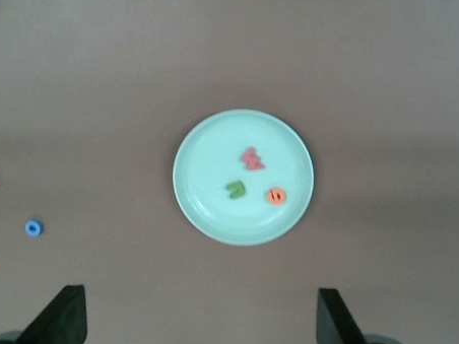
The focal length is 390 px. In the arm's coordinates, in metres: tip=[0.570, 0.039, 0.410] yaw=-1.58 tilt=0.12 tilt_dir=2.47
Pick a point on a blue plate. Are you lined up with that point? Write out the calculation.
Blue plate: at (243, 175)
Where the gripper would land: (241, 135)
Offset right in the picture ≈ 0.002 m
Offset up in the picture ≈ -0.059 m
Picture right, in the arm's axes = (cos(yaw), sin(yaw)) = (cos(-1.58), sin(-1.58)) = (-0.009, -1.000)
Picture up, in the arm's axes = (-sin(yaw), cos(yaw)) = (1.000, -0.009)
Move = offset right × picture right + offset up × picture up = 0.002 × (-0.009, -1.000) + (-0.059) × (1.000, -0.009) = (-0.059, -0.001) m
Target = tip + move = (0.570, 0.039) + (-0.059, -0.001) = (0.511, 0.038) m
Length of the move = √((-0.059)² + (-0.001)²) = 0.059 m
Lined up (within 0.02 m)? 0.059 ≥ 0.02, so no
